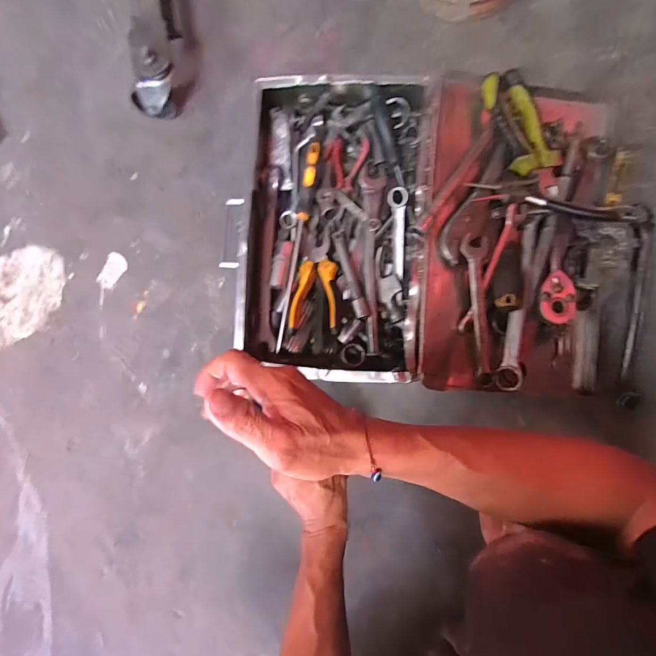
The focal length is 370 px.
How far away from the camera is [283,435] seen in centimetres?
23.6

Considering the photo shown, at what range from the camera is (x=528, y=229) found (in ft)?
1.53

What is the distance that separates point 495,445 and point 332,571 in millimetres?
220

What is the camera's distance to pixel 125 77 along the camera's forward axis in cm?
65.5

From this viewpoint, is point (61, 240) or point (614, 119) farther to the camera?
point (61, 240)

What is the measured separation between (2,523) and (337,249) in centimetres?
75.7

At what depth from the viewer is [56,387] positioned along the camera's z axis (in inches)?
25.72

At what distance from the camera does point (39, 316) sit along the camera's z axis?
659 mm

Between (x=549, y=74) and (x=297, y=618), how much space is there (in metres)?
0.81

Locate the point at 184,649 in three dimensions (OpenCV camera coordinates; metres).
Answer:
(-0.235, 0.525, 0.602)

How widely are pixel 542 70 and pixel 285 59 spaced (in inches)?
16.29

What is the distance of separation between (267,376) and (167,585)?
56.0 cm

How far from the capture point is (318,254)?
1.702 ft

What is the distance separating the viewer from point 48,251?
660 millimetres

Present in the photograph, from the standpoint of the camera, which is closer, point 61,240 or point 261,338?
point 261,338

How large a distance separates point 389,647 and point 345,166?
0.71 m

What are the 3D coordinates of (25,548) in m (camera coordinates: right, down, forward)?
(-0.530, 0.386, 0.645)

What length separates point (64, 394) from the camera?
0.65m

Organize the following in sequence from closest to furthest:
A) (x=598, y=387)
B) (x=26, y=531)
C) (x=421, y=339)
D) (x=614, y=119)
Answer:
(x=421, y=339) < (x=598, y=387) < (x=614, y=119) < (x=26, y=531)

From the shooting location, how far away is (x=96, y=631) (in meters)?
0.62

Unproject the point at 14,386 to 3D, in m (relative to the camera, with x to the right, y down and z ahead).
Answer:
(-0.565, 0.105, 0.663)

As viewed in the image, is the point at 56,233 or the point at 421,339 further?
the point at 56,233

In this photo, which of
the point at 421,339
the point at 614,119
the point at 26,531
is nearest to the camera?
the point at 421,339
